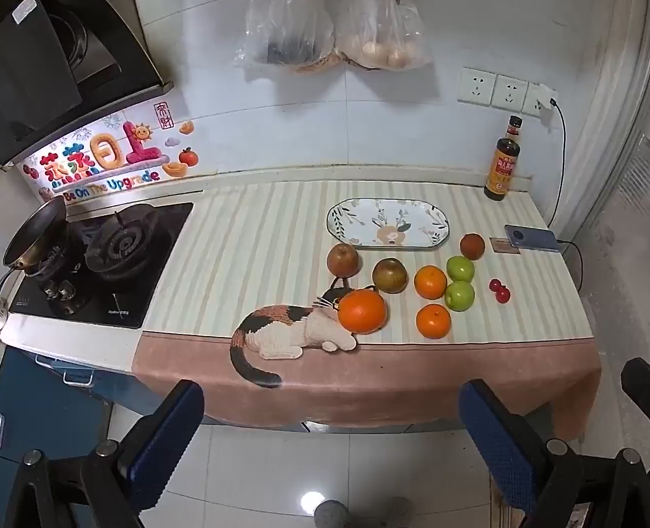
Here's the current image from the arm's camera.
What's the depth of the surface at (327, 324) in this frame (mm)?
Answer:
555
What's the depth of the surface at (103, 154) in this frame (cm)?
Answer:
74.4
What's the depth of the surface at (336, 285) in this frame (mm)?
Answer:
610
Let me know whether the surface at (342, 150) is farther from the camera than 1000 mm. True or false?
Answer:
false
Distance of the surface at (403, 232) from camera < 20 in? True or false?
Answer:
false
